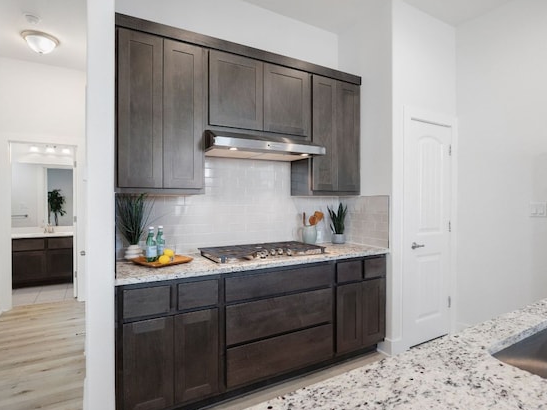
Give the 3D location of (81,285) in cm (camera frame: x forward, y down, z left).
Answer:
(441, 112, 267)

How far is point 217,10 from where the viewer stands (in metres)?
2.79

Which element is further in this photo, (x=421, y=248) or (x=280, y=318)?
(x=421, y=248)

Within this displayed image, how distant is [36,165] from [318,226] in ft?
16.7

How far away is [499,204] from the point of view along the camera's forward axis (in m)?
3.03

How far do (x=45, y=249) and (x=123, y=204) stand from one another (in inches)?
147

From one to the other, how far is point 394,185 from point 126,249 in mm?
2303

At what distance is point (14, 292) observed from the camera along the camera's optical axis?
4.70m

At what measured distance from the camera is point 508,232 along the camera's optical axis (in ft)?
9.73

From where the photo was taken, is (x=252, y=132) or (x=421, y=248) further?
(x=421, y=248)

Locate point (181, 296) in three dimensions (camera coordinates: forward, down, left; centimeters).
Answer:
(197, 57, 57)

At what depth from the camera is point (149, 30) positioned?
213 cm

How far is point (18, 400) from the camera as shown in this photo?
2199 millimetres

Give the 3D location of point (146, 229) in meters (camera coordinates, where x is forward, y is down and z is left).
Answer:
(2.51, 0.19, 1.00)

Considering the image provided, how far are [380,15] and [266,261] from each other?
98.2 inches

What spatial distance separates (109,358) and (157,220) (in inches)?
42.0

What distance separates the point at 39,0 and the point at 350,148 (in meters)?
3.14

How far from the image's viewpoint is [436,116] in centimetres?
320

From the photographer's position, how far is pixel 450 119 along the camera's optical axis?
3.31m

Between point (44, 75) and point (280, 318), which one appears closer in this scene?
point (280, 318)

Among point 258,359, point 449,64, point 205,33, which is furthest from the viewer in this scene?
point 449,64

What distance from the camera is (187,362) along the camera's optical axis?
6.55 feet

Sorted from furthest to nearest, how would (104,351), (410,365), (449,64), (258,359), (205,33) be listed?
(449,64) → (205,33) → (258,359) → (104,351) → (410,365)
